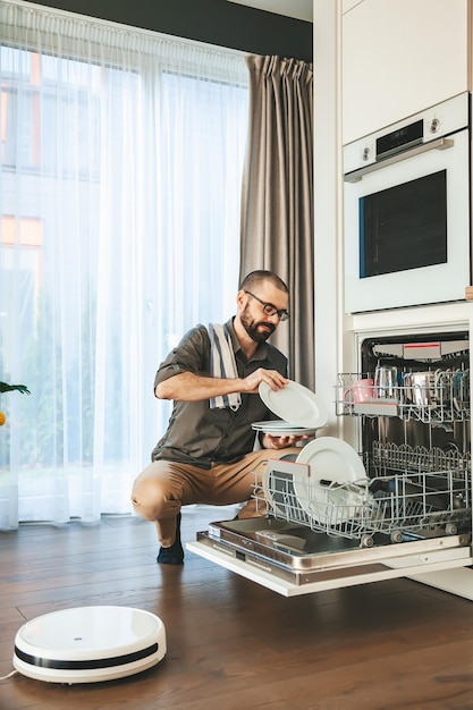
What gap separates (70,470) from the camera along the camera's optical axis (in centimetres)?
395

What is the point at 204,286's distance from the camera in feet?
14.1

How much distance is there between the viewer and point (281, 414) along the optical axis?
2918 mm

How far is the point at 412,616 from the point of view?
239cm

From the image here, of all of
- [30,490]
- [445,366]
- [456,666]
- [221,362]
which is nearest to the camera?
[456,666]

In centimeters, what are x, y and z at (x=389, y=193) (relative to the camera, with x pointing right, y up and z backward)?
(55, 58, -281)

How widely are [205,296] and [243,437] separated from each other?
1216 mm

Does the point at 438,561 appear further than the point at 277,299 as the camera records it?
No

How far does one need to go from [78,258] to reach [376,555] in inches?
92.0

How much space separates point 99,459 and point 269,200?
1676 millimetres

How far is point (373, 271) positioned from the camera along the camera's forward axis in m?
2.89

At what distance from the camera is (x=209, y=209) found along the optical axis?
14.1 ft

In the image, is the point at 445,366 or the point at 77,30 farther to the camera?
the point at 77,30

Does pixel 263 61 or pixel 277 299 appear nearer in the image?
pixel 277 299

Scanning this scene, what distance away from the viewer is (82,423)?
157 inches

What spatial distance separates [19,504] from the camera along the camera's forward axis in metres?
3.86

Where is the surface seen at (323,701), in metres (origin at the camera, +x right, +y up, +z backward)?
(0.20, -0.79, -1.79)

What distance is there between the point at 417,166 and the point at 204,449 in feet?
4.53

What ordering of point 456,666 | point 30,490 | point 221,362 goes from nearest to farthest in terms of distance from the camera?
point 456,666 < point 221,362 < point 30,490

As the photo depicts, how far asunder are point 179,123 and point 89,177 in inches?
23.7

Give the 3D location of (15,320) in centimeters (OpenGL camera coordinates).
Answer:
(-106, 17, -378)

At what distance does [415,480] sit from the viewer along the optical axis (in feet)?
9.04

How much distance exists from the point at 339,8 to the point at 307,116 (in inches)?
54.8
